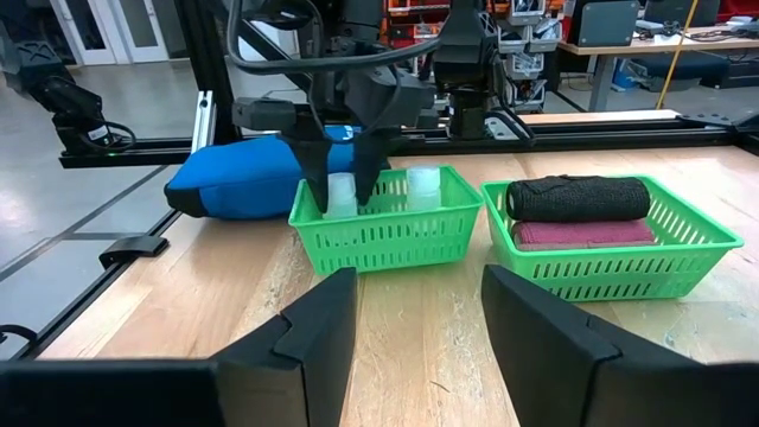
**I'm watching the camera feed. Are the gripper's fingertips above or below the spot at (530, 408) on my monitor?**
above

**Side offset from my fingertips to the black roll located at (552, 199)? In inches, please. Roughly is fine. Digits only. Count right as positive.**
5

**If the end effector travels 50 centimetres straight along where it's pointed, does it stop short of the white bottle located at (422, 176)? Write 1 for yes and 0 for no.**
0

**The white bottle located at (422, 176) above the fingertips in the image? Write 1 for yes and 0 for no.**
1

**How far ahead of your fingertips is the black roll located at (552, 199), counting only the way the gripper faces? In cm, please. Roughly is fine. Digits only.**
19

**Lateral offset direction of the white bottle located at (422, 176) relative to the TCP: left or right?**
right

